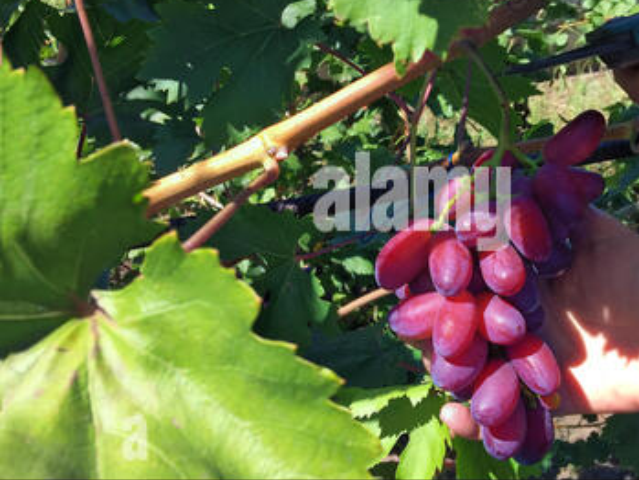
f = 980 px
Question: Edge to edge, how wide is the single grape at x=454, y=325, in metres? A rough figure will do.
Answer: It's about 0.02 m across.

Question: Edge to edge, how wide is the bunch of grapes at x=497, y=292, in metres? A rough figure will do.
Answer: It's about 0.08 m across.

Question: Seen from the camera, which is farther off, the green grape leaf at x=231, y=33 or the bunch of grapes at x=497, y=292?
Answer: The green grape leaf lies farther out.

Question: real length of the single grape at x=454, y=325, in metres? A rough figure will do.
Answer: About 0.03 m, I think.

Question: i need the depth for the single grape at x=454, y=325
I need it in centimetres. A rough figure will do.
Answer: Approximately 47 cm.

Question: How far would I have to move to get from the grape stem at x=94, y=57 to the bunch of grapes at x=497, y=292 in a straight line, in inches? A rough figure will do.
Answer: That's roughly 9 in.

